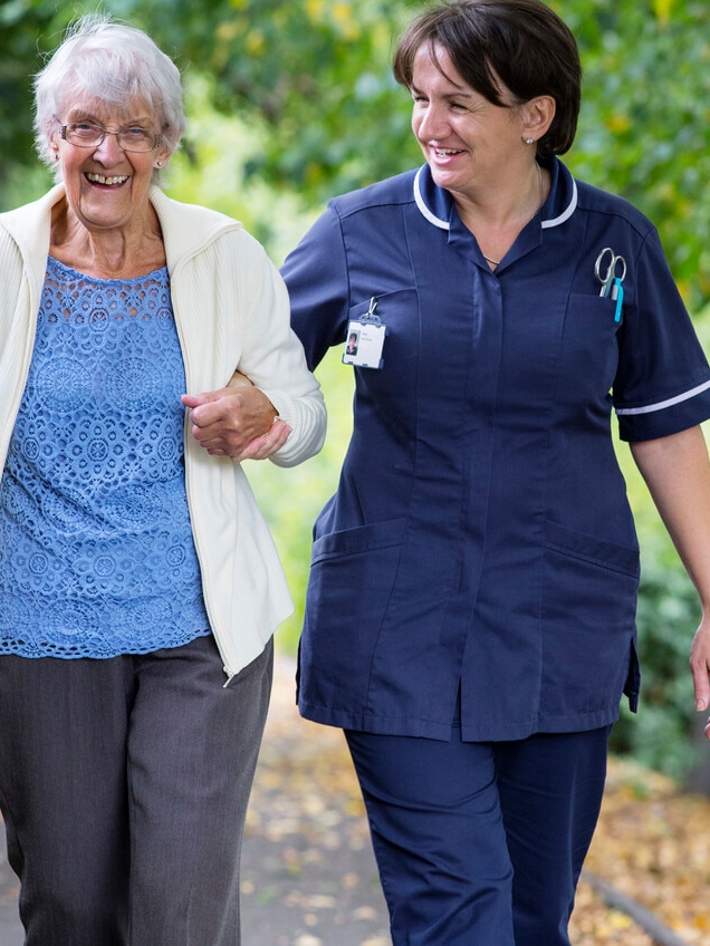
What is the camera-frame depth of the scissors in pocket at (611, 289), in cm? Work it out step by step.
Edges: (620, 254), (614, 322)
Real size across the view ≈ 12.0 cm
Apparent size = √((620 − 614)² + (322 − 254)²) = 68 px
Focal length ≈ 3710 px
Depth = focal length × real size / apparent size = 3710 × 12.0 / 68 = 654.7 cm
